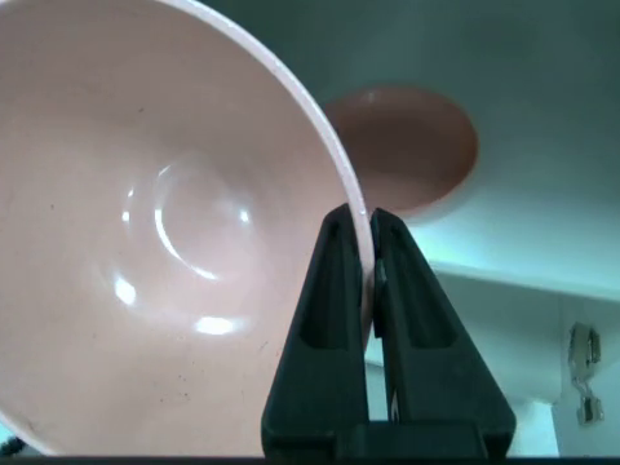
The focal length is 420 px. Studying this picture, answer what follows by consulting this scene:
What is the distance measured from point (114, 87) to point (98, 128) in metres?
0.020

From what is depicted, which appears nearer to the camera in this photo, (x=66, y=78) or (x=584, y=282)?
(x=66, y=78)

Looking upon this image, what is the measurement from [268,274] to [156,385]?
6.1cm

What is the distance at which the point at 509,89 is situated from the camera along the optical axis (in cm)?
37.8

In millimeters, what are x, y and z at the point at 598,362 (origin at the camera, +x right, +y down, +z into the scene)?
(271, 122, 371)

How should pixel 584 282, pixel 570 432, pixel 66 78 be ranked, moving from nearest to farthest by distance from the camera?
1. pixel 66 78
2. pixel 584 282
3. pixel 570 432

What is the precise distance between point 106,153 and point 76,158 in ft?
0.033

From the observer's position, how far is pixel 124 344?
0.169 meters

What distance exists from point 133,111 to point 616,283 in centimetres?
30.6

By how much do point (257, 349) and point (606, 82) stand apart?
1.294 ft

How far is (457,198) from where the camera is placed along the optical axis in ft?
1.082

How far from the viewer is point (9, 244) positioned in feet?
0.502

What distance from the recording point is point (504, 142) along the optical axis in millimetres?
347

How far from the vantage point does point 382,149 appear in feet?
1.181

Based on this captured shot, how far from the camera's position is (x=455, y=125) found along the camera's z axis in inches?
13.51

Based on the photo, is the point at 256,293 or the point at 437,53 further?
the point at 437,53

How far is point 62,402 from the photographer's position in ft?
0.497

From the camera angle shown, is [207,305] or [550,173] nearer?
[207,305]

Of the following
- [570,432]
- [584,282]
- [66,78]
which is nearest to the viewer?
[66,78]

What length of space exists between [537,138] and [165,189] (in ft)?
1.018

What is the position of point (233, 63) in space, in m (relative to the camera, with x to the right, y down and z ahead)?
(-0.022, -0.049, 0.123)

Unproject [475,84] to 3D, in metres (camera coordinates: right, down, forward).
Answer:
(0.160, -0.142, 0.390)

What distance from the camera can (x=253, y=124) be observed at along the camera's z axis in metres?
0.143
